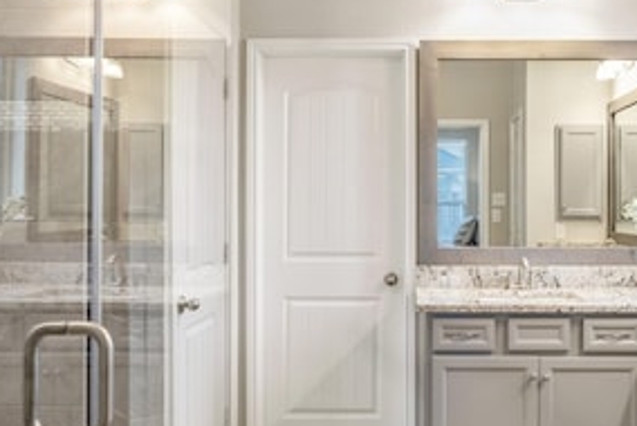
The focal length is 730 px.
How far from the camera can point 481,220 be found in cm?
339

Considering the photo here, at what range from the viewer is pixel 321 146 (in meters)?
3.55

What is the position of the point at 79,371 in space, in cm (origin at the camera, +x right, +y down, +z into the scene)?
(-45, 30, 149)

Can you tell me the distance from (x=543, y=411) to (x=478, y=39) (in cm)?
172

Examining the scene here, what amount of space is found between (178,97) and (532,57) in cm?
197

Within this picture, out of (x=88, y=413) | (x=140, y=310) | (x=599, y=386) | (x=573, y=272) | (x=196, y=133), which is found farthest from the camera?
(x=573, y=272)

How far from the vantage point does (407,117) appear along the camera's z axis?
3424mm

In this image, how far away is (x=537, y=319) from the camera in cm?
276

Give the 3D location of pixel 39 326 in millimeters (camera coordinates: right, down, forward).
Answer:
(-517, 213, 1470)

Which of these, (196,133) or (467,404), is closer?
(196,133)

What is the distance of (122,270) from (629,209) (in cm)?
249

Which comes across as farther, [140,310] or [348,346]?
[348,346]

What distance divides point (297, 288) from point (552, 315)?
130cm

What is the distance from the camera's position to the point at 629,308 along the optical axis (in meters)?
2.70

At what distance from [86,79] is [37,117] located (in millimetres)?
128

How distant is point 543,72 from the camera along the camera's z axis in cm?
335

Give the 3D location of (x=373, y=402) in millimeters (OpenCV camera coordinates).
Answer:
(279, 914, 3525)

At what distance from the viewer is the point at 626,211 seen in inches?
129

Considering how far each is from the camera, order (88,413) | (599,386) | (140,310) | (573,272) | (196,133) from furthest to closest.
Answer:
(573,272) > (599,386) > (196,133) > (140,310) > (88,413)

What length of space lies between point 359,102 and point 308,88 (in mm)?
258

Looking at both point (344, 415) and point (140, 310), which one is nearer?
point (140, 310)

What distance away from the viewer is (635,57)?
3264 mm

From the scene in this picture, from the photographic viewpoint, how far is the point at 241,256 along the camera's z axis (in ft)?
11.7
